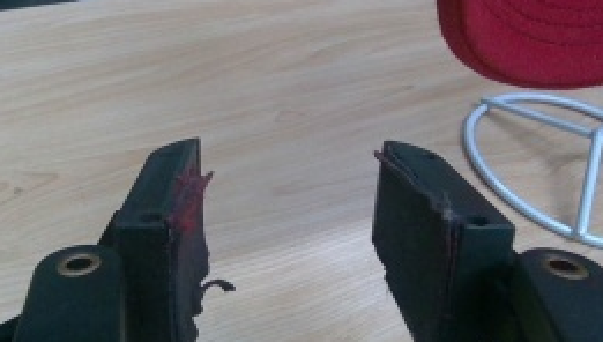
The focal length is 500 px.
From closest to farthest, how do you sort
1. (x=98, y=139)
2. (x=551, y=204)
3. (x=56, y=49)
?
(x=98, y=139) < (x=551, y=204) < (x=56, y=49)

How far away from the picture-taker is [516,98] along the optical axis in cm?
37.7

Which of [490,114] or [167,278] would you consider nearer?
[167,278]

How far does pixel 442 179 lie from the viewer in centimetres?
9.1

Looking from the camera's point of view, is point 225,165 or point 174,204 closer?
point 174,204

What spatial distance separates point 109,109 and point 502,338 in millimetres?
279

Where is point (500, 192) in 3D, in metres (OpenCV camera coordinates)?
(0.112, 0.012, 0.300)

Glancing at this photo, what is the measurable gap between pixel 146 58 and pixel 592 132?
288 millimetres

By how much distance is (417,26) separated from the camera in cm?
44.3

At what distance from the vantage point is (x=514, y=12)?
13.6 centimetres

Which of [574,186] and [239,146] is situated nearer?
[239,146]

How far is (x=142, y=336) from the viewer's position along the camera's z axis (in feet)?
0.251

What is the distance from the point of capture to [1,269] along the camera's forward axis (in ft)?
0.705

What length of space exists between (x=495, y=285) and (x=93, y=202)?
22.0 centimetres

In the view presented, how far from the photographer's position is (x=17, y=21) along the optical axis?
0.359 metres

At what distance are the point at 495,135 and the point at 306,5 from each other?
19.7 cm

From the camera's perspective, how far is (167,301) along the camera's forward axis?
75 millimetres

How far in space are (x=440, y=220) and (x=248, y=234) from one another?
18.1 centimetres

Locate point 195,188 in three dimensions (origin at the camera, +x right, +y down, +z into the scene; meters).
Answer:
(-0.020, 0.003, 0.090)

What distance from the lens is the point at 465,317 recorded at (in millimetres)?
81

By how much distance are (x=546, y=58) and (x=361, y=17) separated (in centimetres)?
30.9

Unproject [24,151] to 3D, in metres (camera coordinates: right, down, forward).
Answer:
(-0.157, -0.011, 0.268)

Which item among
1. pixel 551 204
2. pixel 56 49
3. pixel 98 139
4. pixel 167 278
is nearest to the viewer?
pixel 167 278
